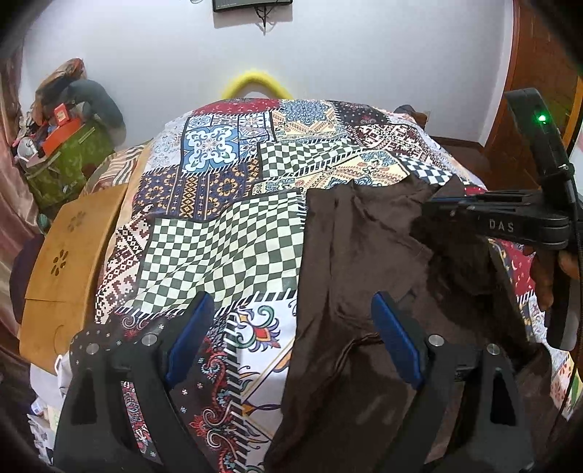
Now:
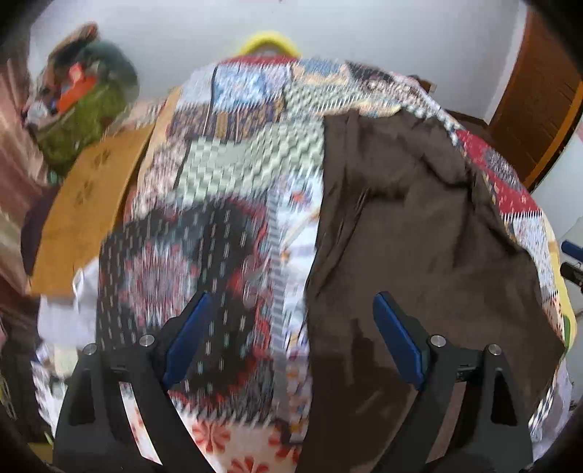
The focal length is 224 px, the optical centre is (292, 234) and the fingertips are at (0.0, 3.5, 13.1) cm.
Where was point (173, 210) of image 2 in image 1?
[131, 319]
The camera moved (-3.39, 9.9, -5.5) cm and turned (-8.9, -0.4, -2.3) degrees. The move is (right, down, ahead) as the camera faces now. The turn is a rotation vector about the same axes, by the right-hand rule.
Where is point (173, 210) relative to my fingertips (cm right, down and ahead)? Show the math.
Same point in image 1: (131, 319)
Lens distortion: too large to triangulate
Estimated depth ≈ 27.0 cm
Right of the camera ≈ -16.0 cm
Down from the camera ≈ -3.2 cm
Offset = (right, down, depth) - fingertips = (-16.0, -3.2, 27.0) - (0.0, 3.5, 13.1) = (-16.0, -6.7, 13.9) cm
Between the fingers? no
